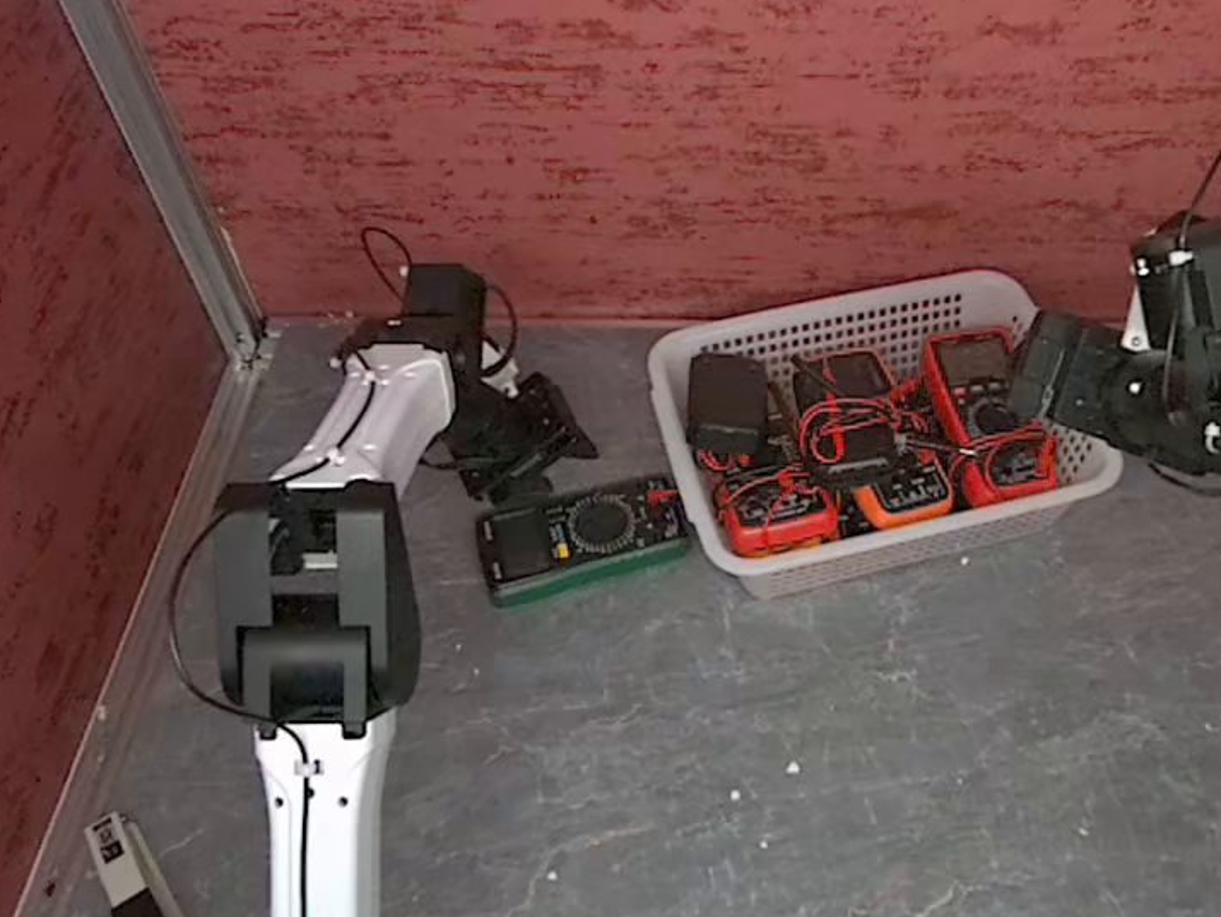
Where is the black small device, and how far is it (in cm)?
(724, 401), 106.1 cm
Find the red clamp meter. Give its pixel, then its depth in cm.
(1006, 447), 101.7 cm
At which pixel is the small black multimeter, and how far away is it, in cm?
(849, 411), 96.9 cm
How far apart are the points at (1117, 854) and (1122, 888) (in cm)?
2.4
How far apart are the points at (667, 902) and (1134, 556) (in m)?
0.49
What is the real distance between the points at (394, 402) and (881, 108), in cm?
51.9
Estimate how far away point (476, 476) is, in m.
1.01
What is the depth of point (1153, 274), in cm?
64.2
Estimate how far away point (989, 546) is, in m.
1.05
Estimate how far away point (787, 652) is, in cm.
100.3
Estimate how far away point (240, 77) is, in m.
1.05
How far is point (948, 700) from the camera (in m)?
0.98
